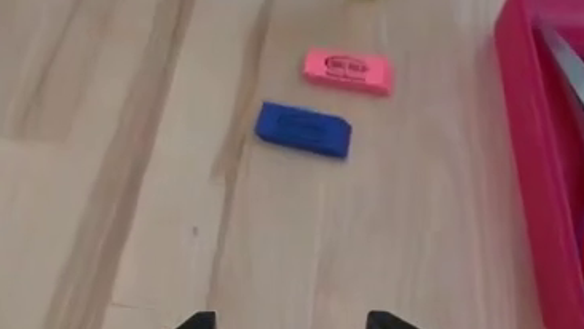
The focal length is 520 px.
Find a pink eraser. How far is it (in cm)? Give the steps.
Position in the image: (356, 72)
Opposite edges: (305, 66), (391, 77)
Size in the image = sqrt((391 - 305)**2 + (77 - 66)**2) = 87 px
True size ~ 4.8 cm
Distance from the camera = focal length * true size / size in the image = 520 * 4.8 / 87 = 28.7 cm
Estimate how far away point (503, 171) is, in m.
0.268
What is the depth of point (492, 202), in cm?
26.1
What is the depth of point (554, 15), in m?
0.298
